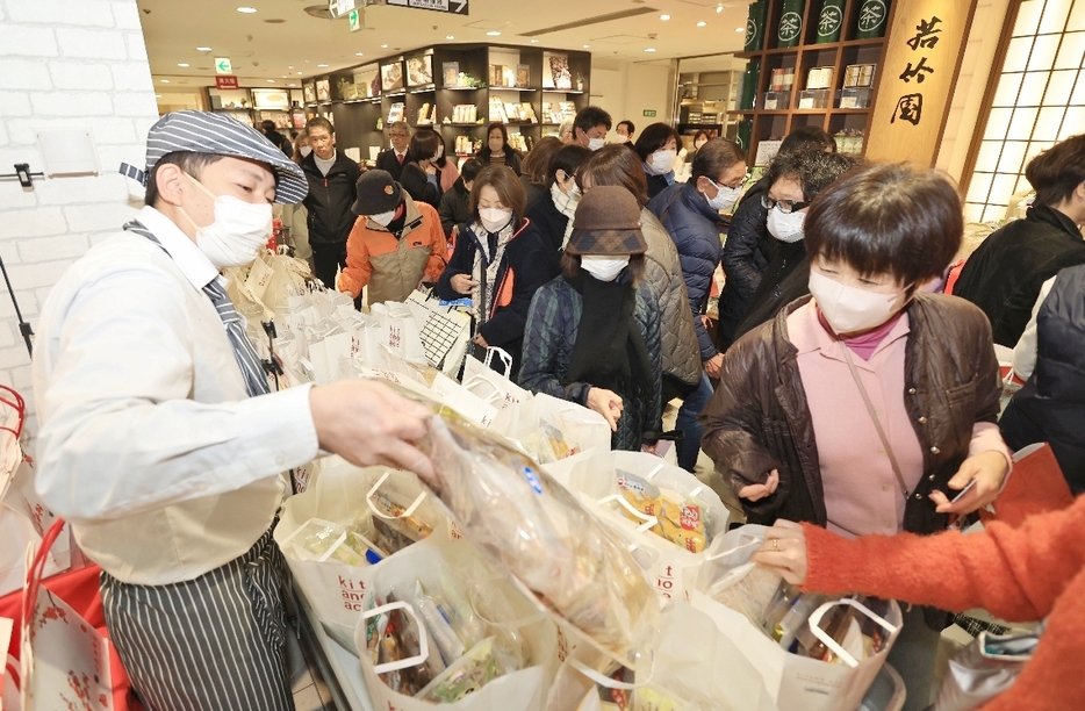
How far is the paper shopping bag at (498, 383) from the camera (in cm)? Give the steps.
Endpoints: (469, 354), (501, 409)
Actual span ≈ 20.0 cm
Span in pixels = √((501 − 469)² + (409 − 354)²) = 64 px
Focal length ≈ 560 px
Distance from the camera = focal length × actual span / span in pixels = 560 × 20.0 / 64 = 175.0 cm
